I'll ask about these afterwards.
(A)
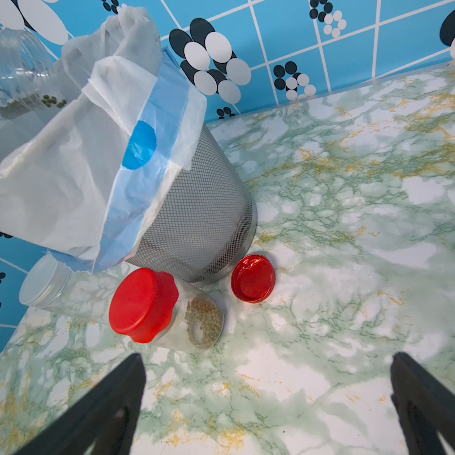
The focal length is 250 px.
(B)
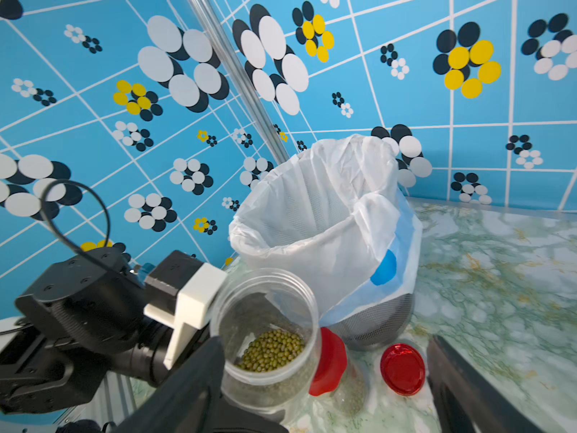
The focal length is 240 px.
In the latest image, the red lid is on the right.
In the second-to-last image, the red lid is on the left.
